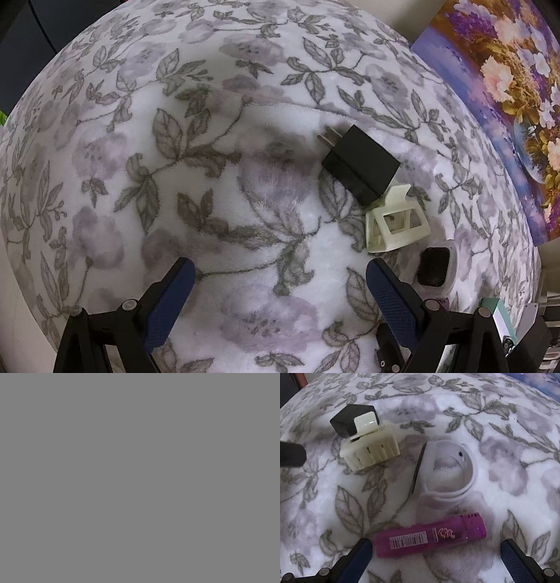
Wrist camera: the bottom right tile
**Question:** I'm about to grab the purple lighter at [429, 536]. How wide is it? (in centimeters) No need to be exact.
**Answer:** Around 2 cm, I'd say.

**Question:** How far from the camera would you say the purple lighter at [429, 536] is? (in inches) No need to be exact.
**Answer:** 4 in, roughly.

